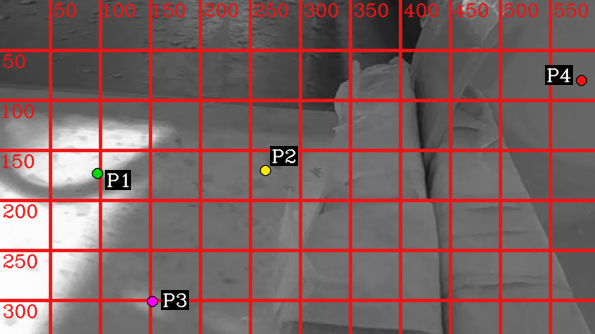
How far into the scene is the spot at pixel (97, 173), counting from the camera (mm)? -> 185
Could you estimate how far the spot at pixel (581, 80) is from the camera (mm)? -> 167
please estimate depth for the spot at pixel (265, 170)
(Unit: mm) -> 184
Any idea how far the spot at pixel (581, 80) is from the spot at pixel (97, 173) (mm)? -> 142
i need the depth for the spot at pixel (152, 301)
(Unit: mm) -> 211
